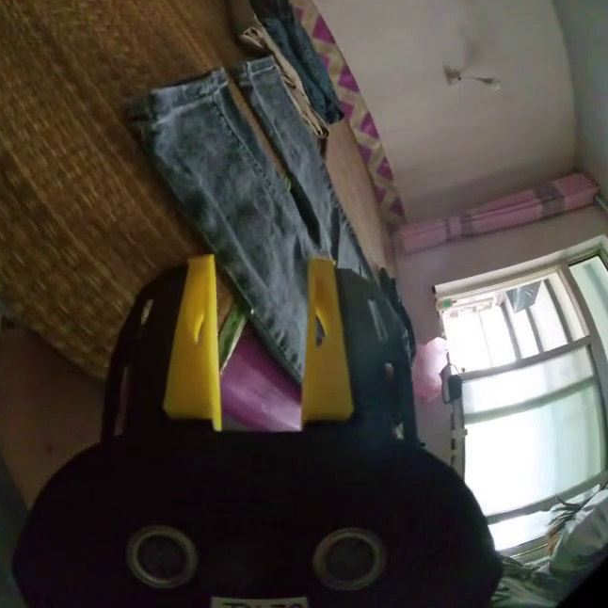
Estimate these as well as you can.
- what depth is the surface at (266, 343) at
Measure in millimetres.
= 304
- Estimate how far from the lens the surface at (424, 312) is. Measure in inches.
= 92.1
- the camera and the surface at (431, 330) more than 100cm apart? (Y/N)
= Y
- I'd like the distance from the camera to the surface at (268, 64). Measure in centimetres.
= 37.0
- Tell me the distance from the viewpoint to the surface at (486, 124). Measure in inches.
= 69.3
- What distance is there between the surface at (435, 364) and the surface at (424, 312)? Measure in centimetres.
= 84.1
